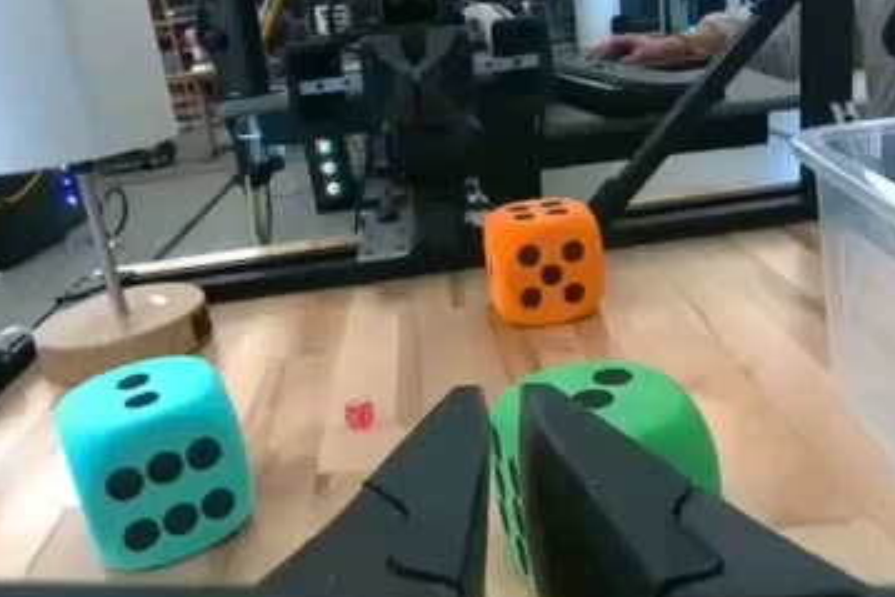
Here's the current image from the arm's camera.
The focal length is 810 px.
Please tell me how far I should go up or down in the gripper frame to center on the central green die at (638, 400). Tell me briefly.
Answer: You'd move 10.7 cm down.
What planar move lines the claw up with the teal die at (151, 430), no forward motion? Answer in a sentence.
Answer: The planar move that aligns the end effector with the teal die at (151, 430) is 14.2 cm left and 14.3 cm down.
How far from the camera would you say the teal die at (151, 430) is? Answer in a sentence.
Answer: From the lens, the teal die at (151, 430) is about 37.6 cm away.
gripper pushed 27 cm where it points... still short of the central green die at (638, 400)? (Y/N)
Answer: N
